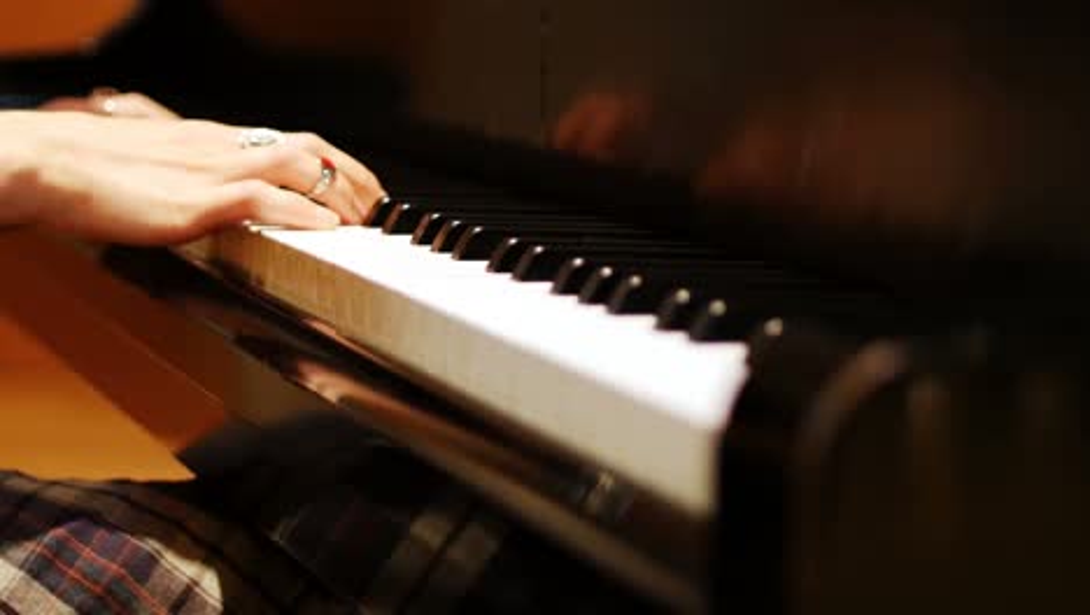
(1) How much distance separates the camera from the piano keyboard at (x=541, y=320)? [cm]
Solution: 156.6 cm
